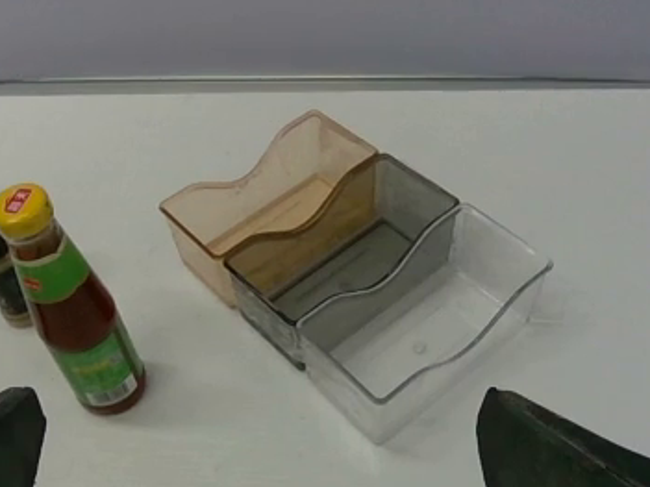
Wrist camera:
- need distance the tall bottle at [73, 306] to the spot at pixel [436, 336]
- Approx. 10.1 inches
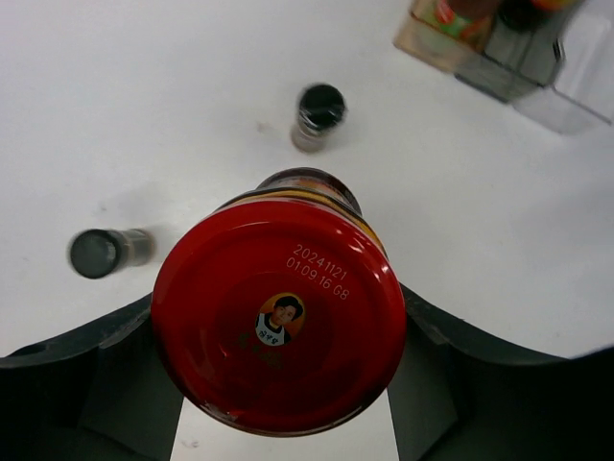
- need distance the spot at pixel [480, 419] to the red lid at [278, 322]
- Approx. 2.1 inches
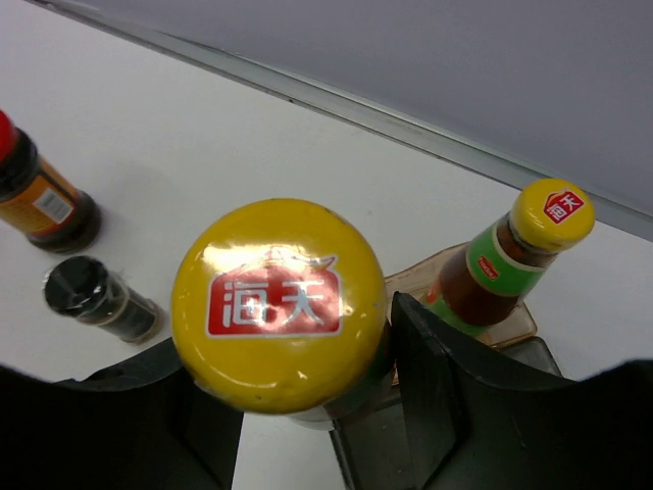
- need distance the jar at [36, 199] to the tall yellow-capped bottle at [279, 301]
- Approx. 13.0 inches
